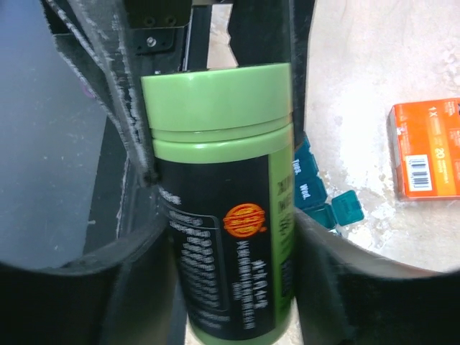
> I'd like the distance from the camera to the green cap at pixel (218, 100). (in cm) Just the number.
7.5
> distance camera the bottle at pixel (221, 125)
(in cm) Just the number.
7.7
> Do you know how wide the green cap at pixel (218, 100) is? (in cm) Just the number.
1.6
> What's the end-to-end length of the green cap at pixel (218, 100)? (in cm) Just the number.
4.4
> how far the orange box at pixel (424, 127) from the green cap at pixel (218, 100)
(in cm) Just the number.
28.1
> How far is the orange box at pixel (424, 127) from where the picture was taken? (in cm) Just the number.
27.7
